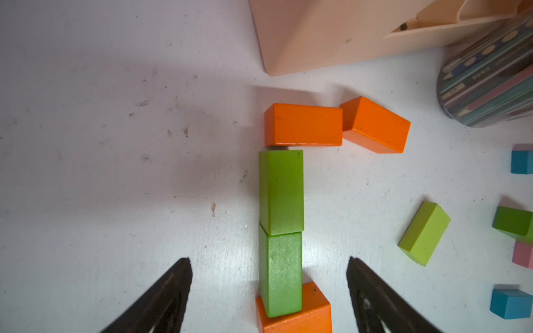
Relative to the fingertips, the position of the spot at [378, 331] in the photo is lower.
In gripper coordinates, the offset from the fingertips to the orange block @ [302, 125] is 27 millimeters right, 48 millimeters up and 78 millimeters forward.
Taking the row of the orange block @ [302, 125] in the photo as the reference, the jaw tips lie below it.
